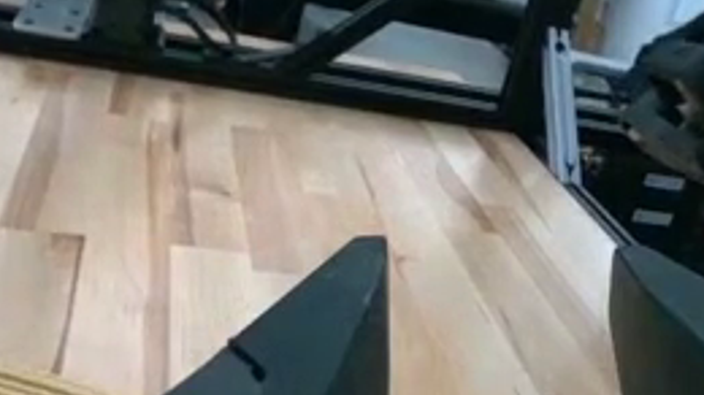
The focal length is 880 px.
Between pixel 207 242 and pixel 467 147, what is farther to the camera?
pixel 467 147

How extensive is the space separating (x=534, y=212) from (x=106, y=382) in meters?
0.37

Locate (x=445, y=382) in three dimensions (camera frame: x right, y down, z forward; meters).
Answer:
(0.049, 0.093, 0.451)

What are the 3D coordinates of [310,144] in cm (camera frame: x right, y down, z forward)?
(-3.1, -4.2, 68.3)

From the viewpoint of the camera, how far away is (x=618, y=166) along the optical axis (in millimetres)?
855

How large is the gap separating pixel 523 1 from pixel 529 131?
126 mm

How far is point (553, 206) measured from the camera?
68.5 cm

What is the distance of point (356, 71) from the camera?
2.690ft

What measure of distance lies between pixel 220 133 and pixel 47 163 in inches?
5.51

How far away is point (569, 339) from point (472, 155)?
0.858ft

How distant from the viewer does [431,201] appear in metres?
0.64

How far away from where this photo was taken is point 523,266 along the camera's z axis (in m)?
0.58

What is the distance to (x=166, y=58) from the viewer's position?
0.74 m

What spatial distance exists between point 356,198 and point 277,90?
0.20 m

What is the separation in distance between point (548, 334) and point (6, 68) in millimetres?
447

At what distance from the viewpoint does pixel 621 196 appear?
34.31 inches

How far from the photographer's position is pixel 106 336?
42.6cm

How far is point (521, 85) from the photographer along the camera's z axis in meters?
0.82

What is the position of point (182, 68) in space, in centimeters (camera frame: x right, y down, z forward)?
(-14.1, -11.0, 75.0)
